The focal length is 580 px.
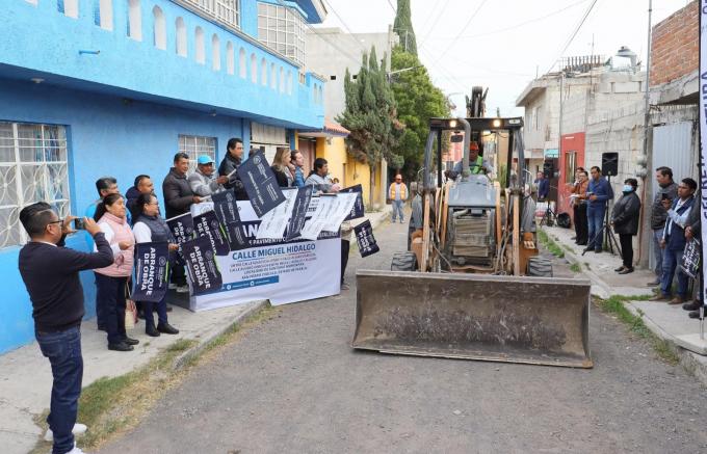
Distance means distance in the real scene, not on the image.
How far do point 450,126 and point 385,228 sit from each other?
36.2 ft

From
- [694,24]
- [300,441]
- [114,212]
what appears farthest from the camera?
[694,24]

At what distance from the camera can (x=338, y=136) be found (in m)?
22.7

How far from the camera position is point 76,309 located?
3.98 meters

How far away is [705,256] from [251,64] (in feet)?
28.3

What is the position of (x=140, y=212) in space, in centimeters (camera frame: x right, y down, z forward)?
(-235, -16, 641)

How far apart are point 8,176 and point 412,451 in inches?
201

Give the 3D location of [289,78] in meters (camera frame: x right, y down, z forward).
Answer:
(-1.53, -3.57, 13.91)

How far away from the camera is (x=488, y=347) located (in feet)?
19.7

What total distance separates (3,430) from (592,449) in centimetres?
429

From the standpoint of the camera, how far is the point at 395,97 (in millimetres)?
29969

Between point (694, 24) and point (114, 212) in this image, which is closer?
point (114, 212)

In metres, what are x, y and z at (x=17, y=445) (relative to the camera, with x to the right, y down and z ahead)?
(-2.39, 1.55, 4.12)

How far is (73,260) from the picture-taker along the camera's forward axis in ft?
12.5

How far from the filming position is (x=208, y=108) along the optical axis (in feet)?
33.7

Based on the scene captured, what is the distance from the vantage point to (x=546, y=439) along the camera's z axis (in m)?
4.25

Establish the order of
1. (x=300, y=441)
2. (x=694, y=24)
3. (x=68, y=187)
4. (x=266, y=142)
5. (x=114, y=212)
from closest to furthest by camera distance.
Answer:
1. (x=300, y=441)
2. (x=114, y=212)
3. (x=68, y=187)
4. (x=694, y=24)
5. (x=266, y=142)

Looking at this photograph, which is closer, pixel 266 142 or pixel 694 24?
pixel 694 24

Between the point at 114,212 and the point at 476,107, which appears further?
the point at 476,107

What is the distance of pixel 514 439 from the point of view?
4.25m

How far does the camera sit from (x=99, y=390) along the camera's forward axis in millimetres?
4922

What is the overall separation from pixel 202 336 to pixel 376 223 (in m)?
14.0

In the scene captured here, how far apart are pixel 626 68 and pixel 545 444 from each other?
1007 inches
